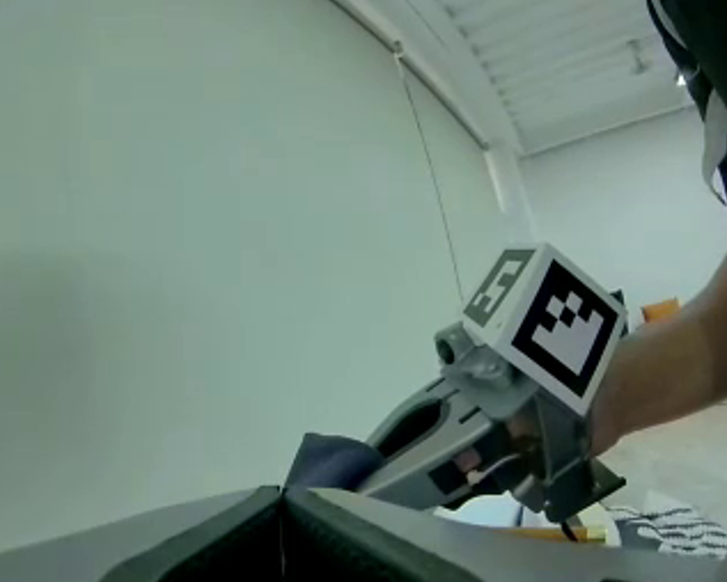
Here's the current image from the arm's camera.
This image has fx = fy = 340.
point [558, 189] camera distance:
3569 mm
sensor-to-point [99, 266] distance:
397 mm
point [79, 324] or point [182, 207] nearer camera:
point [79, 324]
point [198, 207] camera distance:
564 mm
